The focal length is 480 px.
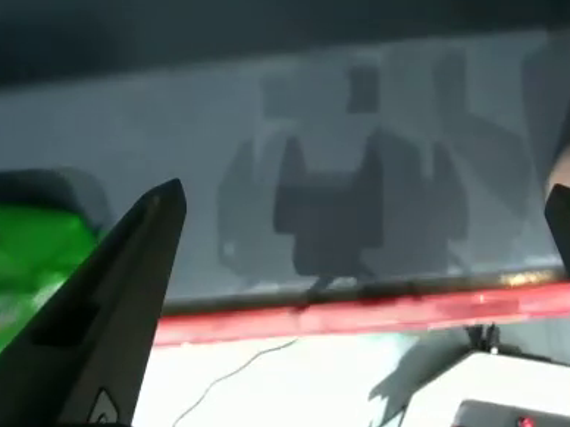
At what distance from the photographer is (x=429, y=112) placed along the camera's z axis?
0.854 feet

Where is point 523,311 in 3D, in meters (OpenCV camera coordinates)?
(0.125, 0.052, 0.242)

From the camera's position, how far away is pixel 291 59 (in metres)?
0.275

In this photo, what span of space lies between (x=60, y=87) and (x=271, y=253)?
6.16 inches

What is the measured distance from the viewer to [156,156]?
0.278m

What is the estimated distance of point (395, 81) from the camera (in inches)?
10.44

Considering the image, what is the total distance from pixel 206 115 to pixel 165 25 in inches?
2.35

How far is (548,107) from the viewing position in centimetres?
25.2

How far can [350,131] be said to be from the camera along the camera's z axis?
0.265 m

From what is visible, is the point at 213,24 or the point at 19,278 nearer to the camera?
the point at 19,278

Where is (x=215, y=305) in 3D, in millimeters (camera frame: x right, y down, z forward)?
(-36, 49, 259)

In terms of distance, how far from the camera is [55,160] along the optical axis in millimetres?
286

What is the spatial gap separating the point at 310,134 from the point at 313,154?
0.039 feet

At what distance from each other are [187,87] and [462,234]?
173 millimetres

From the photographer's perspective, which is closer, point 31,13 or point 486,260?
point 486,260

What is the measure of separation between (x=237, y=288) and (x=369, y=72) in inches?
5.46

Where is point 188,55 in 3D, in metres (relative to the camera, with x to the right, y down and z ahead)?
(-0.054, -0.090, 0.284)

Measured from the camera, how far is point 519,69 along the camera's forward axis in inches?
10.11

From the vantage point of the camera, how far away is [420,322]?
24.9 cm

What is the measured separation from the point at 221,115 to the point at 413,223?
0.400 ft
